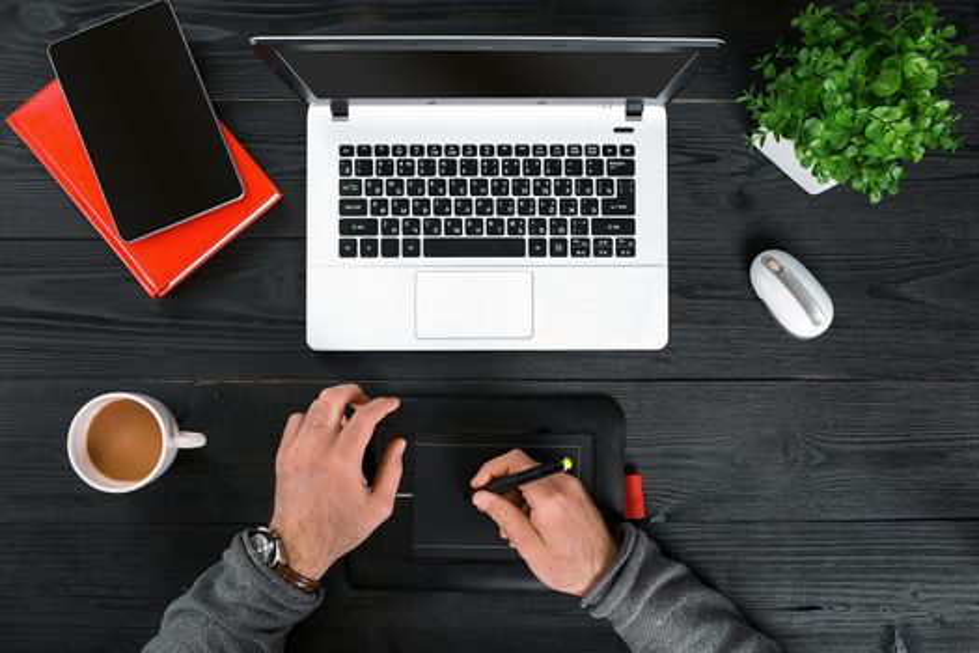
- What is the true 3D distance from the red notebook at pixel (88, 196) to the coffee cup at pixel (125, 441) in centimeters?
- A string stretched from the red notebook at pixel (88, 196) to the coffee cup at pixel (125, 441) would measure 22.5 cm.
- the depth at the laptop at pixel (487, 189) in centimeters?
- The distance between the camera and the laptop at pixel (487, 189) comes out to 104.3 cm.
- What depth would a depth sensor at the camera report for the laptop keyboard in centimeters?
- By my estimate, the laptop keyboard is 104.2 cm from the camera.
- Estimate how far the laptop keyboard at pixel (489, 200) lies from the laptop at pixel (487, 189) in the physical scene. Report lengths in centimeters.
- From the laptop at pixel (487, 189) to the laptop keyboard at pixel (489, 200) it is 1.0 cm.
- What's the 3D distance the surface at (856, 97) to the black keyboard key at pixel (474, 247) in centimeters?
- The surface at (856, 97) and the black keyboard key at pixel (474, 247) sit about 34.9 cm from each other.
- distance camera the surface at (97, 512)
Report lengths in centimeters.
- The camera sees the surface at (97, 512) at a depth of 105.2 cm.
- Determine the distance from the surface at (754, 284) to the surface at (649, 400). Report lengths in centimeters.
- The 3D distance between the surface at (754, 284) and the surface at (649, 400) comes to 14.1 cm.
